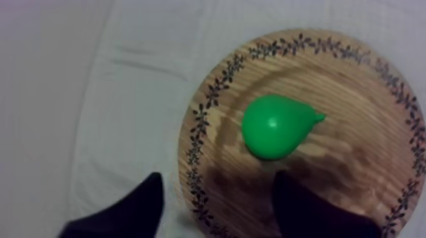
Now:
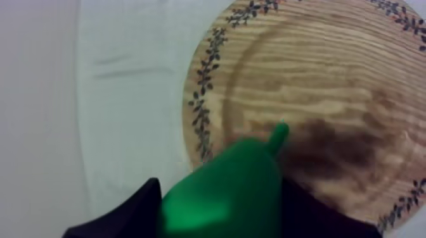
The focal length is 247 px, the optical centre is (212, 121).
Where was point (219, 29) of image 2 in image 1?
[239, 56]
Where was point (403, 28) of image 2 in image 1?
[396, 101]
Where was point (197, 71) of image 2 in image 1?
[209, 86]
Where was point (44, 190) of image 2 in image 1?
[32, 148]
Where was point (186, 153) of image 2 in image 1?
[176, 154]
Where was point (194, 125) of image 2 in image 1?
[192, 132]
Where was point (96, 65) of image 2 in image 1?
[117, 50]
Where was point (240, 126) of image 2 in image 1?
[231, 145]
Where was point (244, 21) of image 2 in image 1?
[263, 56]
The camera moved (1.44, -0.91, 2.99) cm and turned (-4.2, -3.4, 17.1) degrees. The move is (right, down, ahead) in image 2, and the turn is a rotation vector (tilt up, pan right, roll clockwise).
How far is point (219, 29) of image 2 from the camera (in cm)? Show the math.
Match in image 1: (239, 56)
Lens distortion: too large to triangulate
Depth ≈ 25.5 cm
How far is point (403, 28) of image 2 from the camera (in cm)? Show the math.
Match in image 1: (396, 101)
Lens distortion: too large to triangulate
Depth ≈ 18.2 cm
